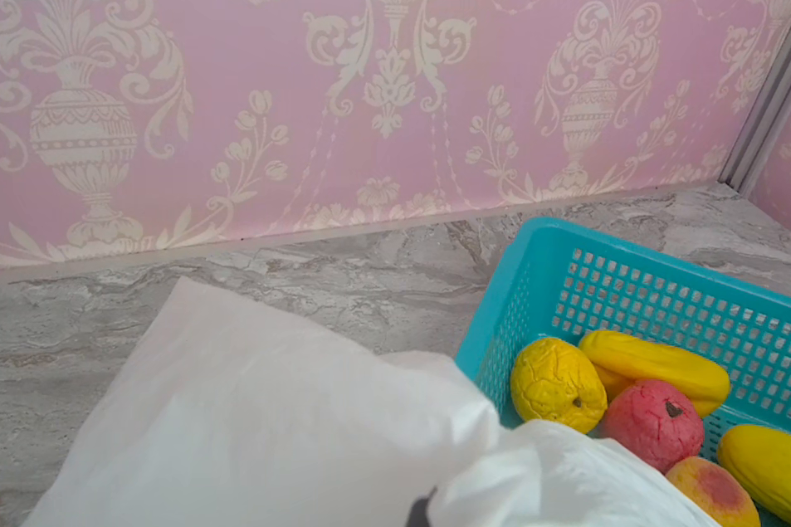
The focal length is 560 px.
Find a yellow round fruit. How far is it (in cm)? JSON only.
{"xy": [559, 389], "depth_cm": 44.1}
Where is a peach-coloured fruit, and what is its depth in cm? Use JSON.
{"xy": [696, 475], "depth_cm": 39.1}
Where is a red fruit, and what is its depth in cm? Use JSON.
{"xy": [652, 420], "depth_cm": 43.0}
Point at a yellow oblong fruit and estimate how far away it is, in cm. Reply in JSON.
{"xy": [625, 354], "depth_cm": 49.4}
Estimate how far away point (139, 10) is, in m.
0.475
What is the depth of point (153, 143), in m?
0.537
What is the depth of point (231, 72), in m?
0.533
